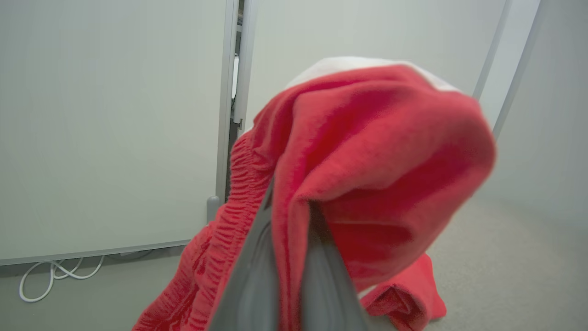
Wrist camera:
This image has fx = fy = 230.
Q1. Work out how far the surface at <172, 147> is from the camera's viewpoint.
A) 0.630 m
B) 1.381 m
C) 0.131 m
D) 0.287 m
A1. A

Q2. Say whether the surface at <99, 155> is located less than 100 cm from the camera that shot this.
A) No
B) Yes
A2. B

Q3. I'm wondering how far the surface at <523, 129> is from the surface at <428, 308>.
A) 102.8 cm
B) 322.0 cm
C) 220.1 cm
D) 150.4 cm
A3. A

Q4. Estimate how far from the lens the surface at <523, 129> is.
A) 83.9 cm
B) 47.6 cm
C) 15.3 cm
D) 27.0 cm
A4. A

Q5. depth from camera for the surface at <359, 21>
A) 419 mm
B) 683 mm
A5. B

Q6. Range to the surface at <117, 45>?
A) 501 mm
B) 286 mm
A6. A

